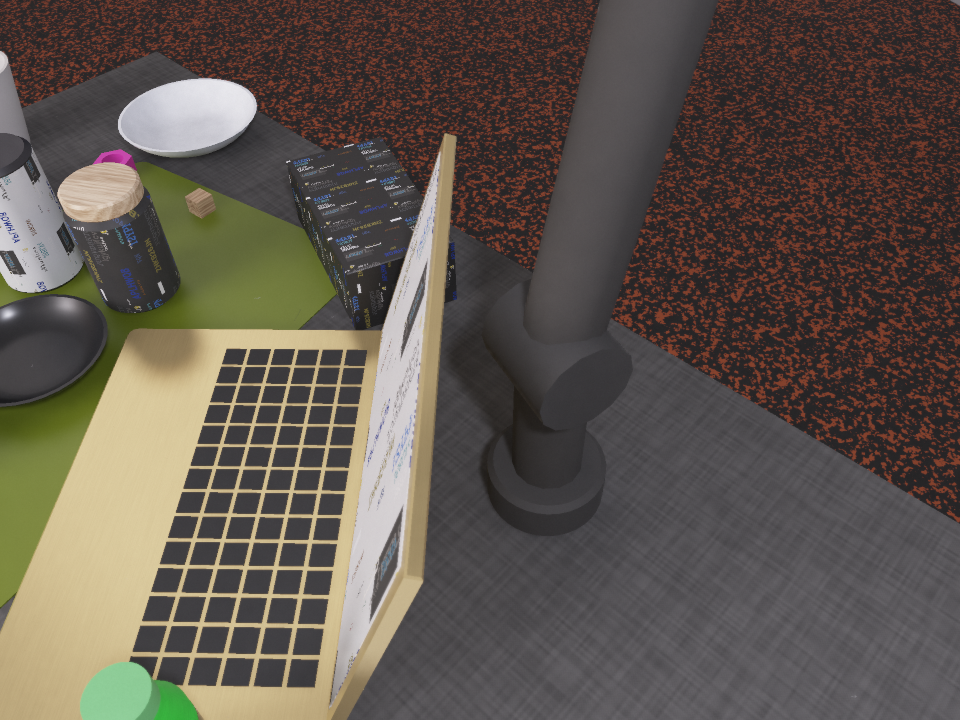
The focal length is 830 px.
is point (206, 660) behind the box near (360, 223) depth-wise no
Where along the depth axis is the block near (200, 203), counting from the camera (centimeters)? about 77.6 cm
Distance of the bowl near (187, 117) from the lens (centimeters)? about 89.7 cm
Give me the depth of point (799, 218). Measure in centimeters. about 212.8 cm
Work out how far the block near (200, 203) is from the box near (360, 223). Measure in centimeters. about 19.4 cm
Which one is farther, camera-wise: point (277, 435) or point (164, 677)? point (277, 435)
